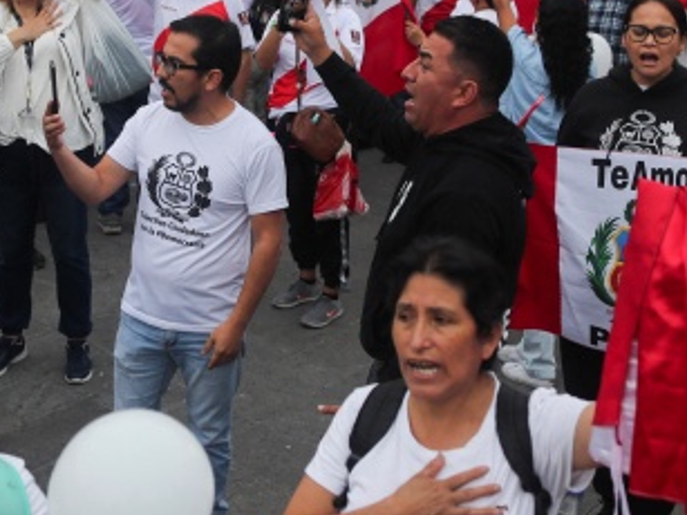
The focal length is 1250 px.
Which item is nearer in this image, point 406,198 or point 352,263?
point 406,198

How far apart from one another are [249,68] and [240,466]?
5.35 ft

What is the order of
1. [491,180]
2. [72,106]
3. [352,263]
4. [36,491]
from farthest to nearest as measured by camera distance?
[352,263] → [72,106] → [491,180] → [36,491]

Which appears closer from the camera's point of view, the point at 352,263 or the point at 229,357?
the point at 229,357

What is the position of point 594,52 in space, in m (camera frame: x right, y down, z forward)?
(1.01, -0.83, 5.01)

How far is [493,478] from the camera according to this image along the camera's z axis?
2.21m

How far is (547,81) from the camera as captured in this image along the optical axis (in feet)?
16.2

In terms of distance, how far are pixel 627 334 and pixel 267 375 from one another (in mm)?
2876

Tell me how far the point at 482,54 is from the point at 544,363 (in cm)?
232

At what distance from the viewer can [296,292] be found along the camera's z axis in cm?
616

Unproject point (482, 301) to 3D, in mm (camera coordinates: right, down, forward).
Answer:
(247, 75, 2266)

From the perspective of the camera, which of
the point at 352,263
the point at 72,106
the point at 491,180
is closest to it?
the point at 491,180

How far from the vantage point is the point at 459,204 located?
3159mm

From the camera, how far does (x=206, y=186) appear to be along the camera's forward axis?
12.0 ft

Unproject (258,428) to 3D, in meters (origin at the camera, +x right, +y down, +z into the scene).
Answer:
(-0.34, 0.66, 4.94)

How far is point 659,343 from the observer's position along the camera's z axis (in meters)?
2.65

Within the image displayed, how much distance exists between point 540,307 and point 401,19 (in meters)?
2.41

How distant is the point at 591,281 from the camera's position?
3915mm

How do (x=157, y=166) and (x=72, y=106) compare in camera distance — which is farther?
(x=72, y=106)

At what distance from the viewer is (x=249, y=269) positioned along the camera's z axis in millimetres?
3658

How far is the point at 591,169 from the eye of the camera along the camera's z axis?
12.8 feet

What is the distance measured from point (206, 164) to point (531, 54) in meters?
1.88

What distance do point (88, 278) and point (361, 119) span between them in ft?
6.47
